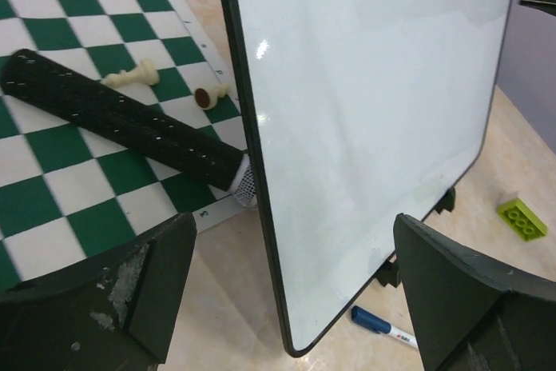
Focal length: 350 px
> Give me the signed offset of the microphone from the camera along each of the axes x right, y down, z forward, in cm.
[-19.0, -7.3, 25.6]
